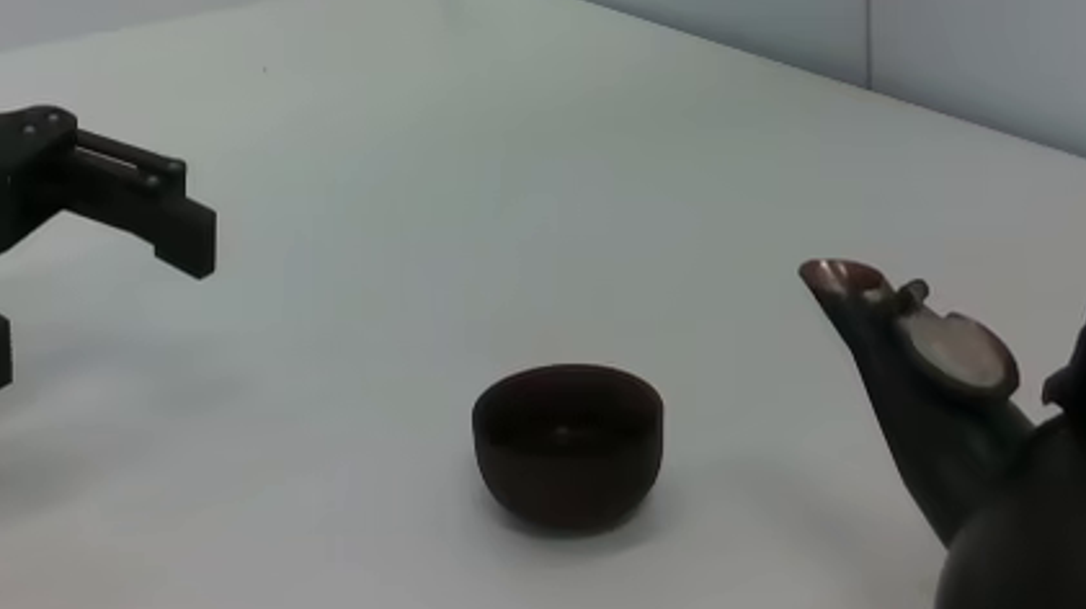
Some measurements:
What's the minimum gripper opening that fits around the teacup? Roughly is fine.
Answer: My estimate is 2 in.
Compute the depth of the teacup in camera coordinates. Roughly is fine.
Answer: Maybe 17 in.
